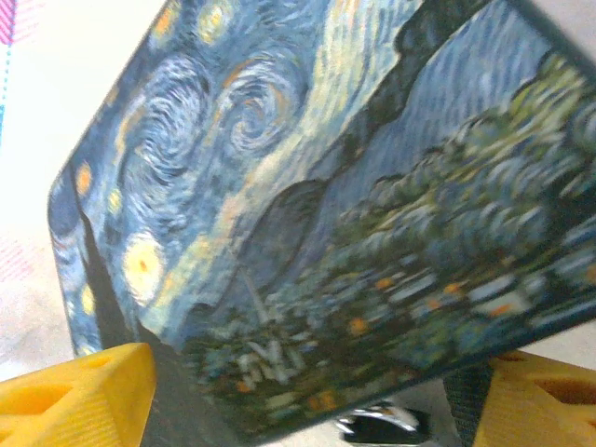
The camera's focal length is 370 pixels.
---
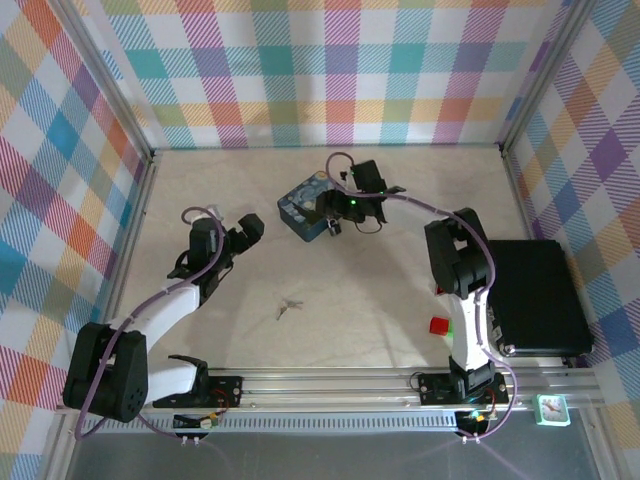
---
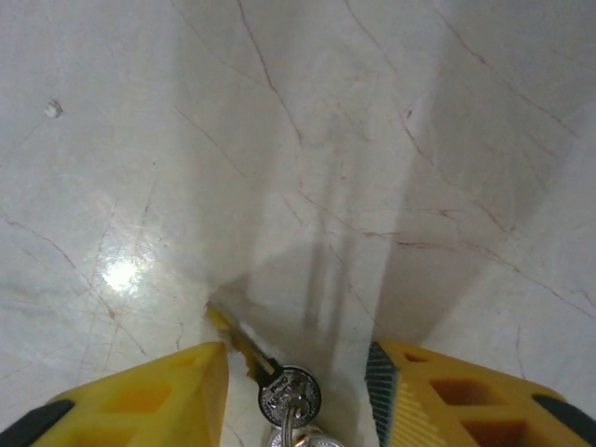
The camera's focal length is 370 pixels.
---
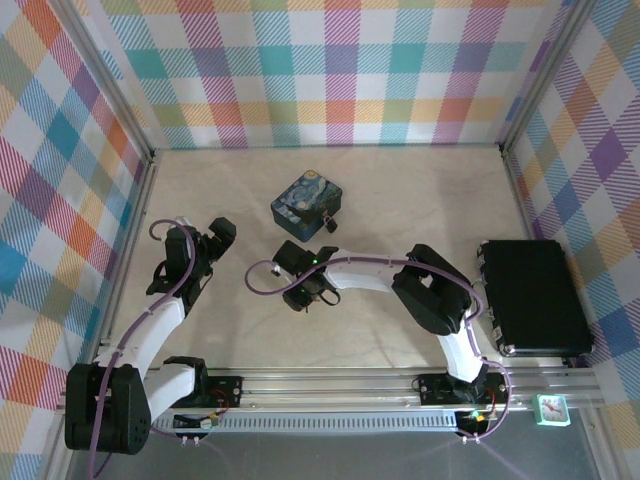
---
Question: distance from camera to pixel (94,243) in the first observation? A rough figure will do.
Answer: Pixel (94,243) in the first observation sits about 5 inches away.

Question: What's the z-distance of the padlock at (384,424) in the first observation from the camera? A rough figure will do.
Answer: Approximately 5 inches.

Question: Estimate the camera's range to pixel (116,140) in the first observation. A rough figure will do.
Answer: Somewhere near 5 inches.

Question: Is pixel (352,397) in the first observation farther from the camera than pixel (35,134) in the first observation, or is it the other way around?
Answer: The more distant is pixel (35,134) in the first observation.

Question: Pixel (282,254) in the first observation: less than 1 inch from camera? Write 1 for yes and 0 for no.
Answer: 0

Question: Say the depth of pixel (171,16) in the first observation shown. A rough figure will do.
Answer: That's 4 inches.

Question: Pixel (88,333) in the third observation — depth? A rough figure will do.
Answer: 4 inches.

